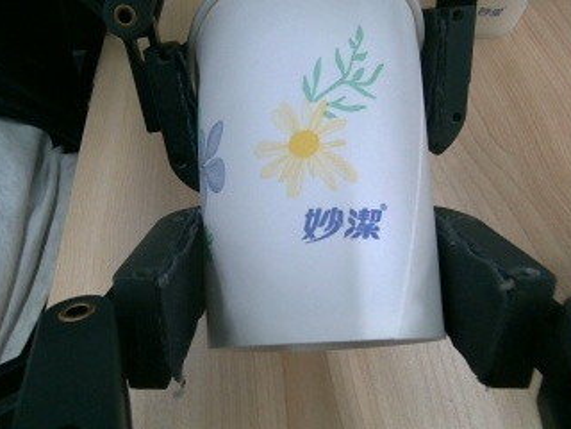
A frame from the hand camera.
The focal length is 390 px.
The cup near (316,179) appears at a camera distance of 70 mm.
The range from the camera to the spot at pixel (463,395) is 158 mm.
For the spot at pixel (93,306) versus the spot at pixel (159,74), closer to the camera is the spot at pixel (93,306).
